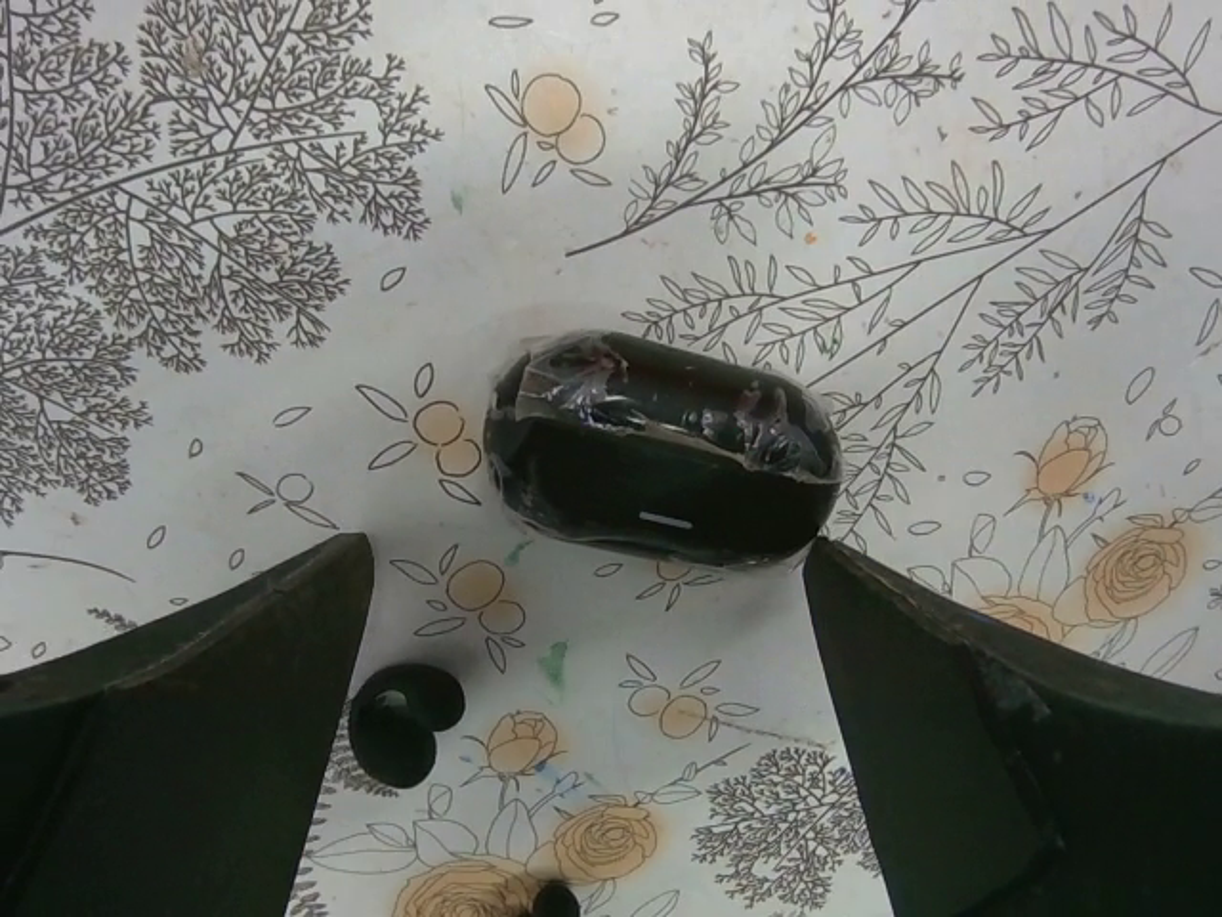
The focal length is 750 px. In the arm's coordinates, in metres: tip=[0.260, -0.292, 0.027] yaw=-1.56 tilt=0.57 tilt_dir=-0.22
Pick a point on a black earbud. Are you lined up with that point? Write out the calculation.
Black earbud: pixel (409, 702)
Where the gripper would land: (583, 536)
Gap right in the image ≈ -0.038 m
Gap up in the image ≈ -0.035 m
Image right, in the arm's axes = (cos(yaw), sin(yaw)) = (cos(-1.56), sin(-1.56)) = (0.011, -1.000)
Image up, in the arm's axes = (-sin(yaw), cos(yaw)) = (1.000, 0.011)
Move = gap right × image right + gap up × image up = -0.038 × (0.011, -1.000) + (-0.035) × (1.000, 0.011) = (-0.035, 0.038) m
Goal = tip + move = (0.260, -0.292) + (-0.035, 0.038) = (0.225, -0.254) m
Distance to move = √((-0.035)² + 0.038²) = 0.052 m
Lined up (within 0.02 m)? 0.052 ≥ 0.02, so no
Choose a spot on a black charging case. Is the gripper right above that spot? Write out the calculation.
Black charging case: pixel (625, 444)
Where the gripper would land: (583, 536)
Gap right in the image ≈ 0.003 m
Gap up in the image ≈ 0.028 m
Image right, in the arm's axes = (cos(yaw), sin(yaw)) = (cos(-1.56), sin(-1.56)) = (0.011, -1.000)
Image up, in the arm's axes = (-sin(yaw), cos(yaw)) = (1.000, 0.011)
Move = gap right × image right + gap up × image up = 0.003 × (0.011, -1.000) + 0.028 × (1.000, 0.011) = (0.028, -0.003) m
Goal = tip + move = (0.260, -0.292) + (0.028, -0.003) = (0.288, -0.295) m
Distance to move = √(0.028² + (-0.003)²) = 0.028 m
Lined up (within 0.02 m)? 0.028 ≥ 0.02, so no
